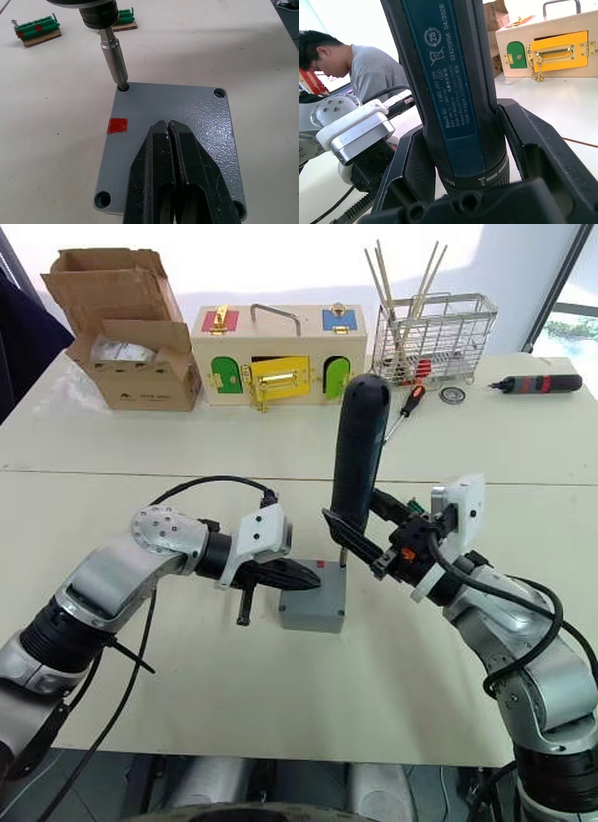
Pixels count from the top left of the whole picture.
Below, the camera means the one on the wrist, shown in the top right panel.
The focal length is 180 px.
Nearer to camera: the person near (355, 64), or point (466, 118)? Point (466, 118)
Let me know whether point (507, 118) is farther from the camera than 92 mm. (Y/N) N
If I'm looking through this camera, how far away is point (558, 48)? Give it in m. 0.370 m
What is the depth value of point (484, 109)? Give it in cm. 6.8 cm
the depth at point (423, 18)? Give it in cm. 5.7 cm
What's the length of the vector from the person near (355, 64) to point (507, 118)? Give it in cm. 93.9 cm
